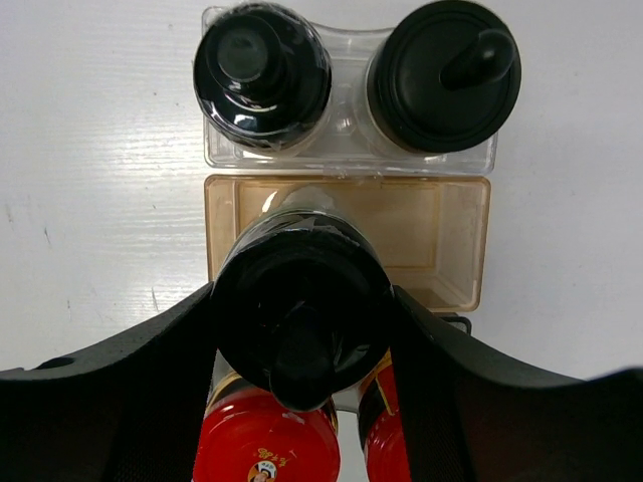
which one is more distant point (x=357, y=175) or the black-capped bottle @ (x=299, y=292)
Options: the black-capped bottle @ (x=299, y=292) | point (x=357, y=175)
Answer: point (x=357, y=175)
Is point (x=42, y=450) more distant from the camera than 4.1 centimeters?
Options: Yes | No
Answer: Yes
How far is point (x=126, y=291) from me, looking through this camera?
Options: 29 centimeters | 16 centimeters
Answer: 29 centimeters
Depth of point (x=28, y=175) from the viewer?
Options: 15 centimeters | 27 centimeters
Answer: 27 centimeters
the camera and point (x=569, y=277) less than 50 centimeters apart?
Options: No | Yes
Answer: Yes
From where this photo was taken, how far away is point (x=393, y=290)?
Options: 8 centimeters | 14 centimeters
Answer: 14 centimeters
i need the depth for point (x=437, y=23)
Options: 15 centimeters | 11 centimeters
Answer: 15 centimeters
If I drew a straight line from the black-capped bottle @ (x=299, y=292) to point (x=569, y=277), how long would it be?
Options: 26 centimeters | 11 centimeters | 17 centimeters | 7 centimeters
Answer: 26 centimeters
